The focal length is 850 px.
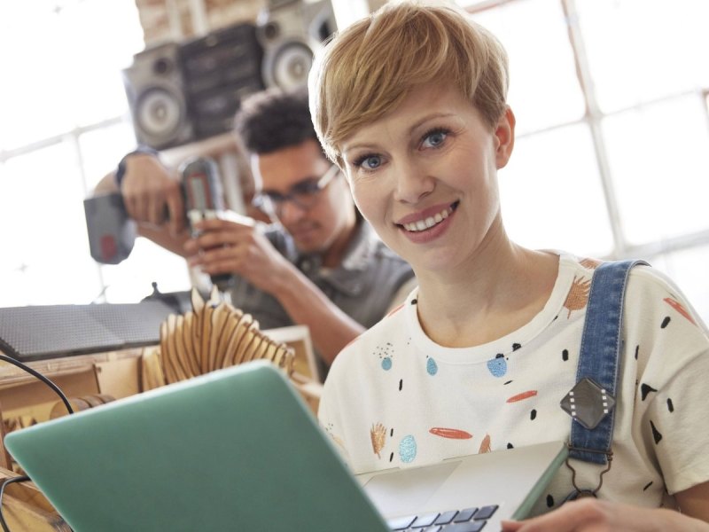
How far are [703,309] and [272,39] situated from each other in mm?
1908

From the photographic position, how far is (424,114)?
2.67 feet

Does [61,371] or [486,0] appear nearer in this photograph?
[61,371]

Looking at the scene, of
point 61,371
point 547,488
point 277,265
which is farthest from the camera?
point 277,265

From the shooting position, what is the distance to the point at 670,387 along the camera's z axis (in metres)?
0.74

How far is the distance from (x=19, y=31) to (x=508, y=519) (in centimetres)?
432

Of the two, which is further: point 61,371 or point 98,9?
point 98,9

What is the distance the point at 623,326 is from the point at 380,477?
26 cm

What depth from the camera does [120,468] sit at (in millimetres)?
577

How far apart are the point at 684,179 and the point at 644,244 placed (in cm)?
28

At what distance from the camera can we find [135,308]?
1150 mm

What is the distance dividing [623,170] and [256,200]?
5.23 feet

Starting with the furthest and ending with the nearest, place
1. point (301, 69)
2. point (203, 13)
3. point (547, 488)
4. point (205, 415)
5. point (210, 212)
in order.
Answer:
point (203, 13) > point (301, 69) > point (210, 212) > point (547, 488) > point (205, 415)

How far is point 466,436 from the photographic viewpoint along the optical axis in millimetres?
823

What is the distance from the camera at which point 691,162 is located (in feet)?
10.5

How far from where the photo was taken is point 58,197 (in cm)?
420

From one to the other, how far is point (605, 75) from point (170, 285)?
2.09 m

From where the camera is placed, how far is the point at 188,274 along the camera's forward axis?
3.81 m

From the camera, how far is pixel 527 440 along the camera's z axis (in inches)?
30.6

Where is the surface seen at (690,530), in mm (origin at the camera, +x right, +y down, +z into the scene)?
(262, 206, 664)

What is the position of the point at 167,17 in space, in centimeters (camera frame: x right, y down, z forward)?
(-87, -116, 398)

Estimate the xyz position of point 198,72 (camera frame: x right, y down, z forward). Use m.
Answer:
(-0.62, -0.77, 3.38)

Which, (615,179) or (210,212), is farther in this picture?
(615,179)
